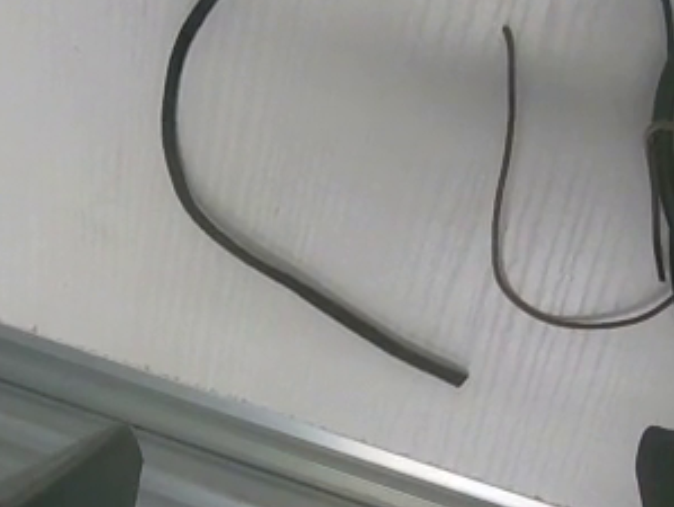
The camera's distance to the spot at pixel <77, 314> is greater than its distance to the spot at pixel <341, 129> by 48 millimeters.
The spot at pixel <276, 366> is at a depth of 301 millimeters.
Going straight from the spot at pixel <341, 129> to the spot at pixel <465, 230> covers 48 millimeters.
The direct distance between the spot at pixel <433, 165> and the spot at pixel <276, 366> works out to 89 millimeters.
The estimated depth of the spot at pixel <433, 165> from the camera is 265 millimeters.
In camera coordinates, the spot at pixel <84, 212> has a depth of 305 millimeters.
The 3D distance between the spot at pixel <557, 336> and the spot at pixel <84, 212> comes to 163 millimeters.
